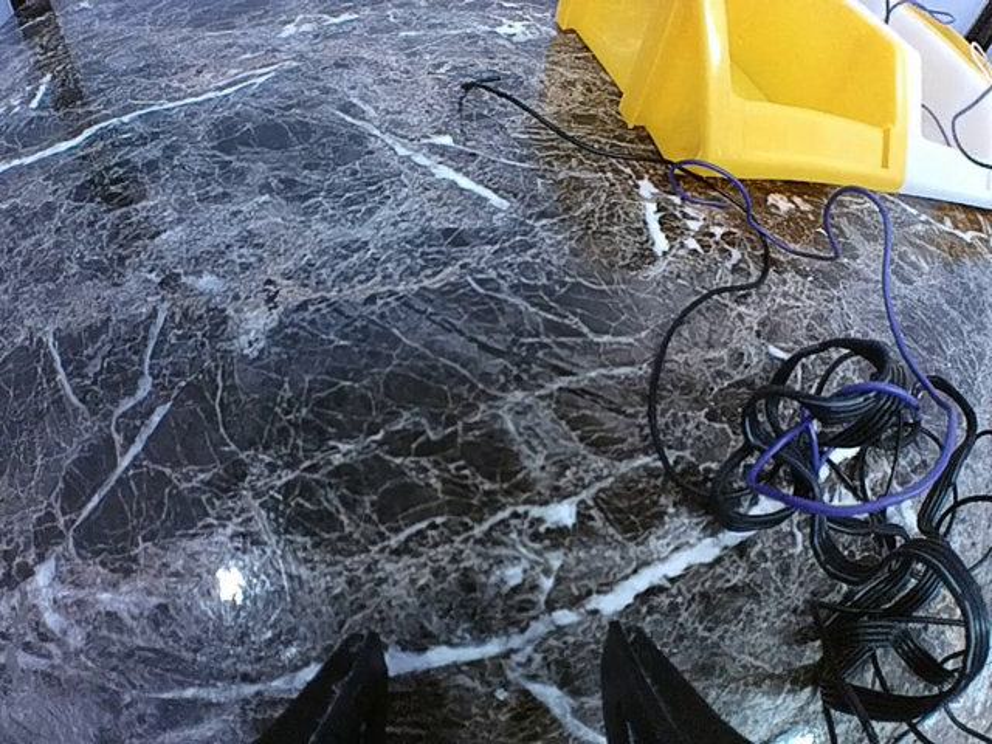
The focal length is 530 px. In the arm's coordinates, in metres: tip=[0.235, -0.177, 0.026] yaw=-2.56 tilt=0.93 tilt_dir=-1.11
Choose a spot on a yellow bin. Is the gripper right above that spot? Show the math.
Yellow bin: at (761, 76)
Where the gripper would land: (482, 654)
Gap right in the picture ≈ 0.158 m
Gap up in the picture ≈ 0.260 m
Picture right, in the arm's axes = (cos(yaw), sin(yaw)) = (cos(-2.56), sin(-2.56)) = (-0.836, -0.549)
Picture up, in the arm's axes = (-sin(yaw), cos(yaw)) = (0.549, -0.836)
Move = gap right · picture right + gap up · picture up = 0.158 · (-0.836, -0.549) + 0.260 · (0.549, -0.836) = (0.011, -0.304) m
Goal = tip + move = (0.235, -0.177) + (0.011, -0.304) = (0.246, -0.481) m
Distance to move = √(0.011² + (-0.304)²) = 0.304 m
Lined up (within 0.02 m)? 0.304 ≥ 0.02, so no
